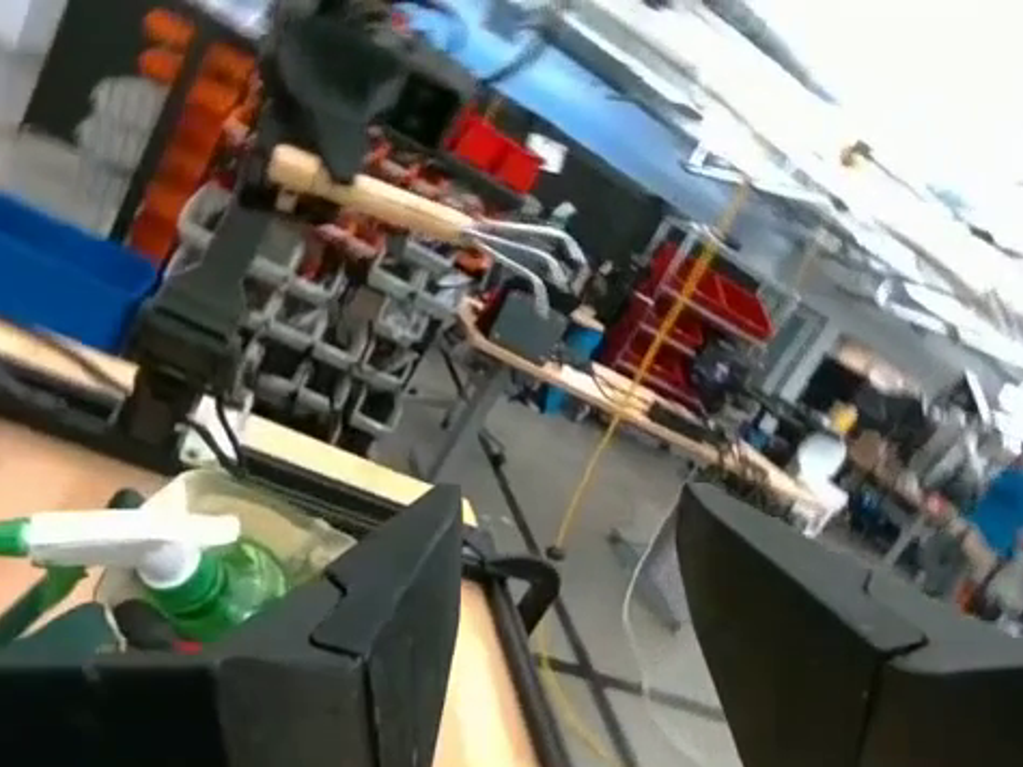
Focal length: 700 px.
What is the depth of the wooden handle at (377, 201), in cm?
33.4
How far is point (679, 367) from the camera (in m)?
5.374
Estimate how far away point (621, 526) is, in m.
3.833
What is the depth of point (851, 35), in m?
3.946
